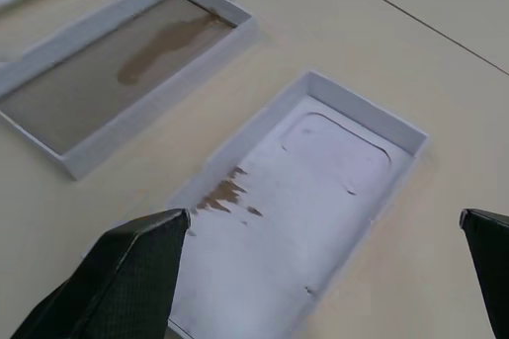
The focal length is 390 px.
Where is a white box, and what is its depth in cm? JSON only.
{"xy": [284, 202], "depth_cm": 23.9}
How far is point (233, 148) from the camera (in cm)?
24.0
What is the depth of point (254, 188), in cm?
24.1
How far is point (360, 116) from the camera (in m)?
0.271
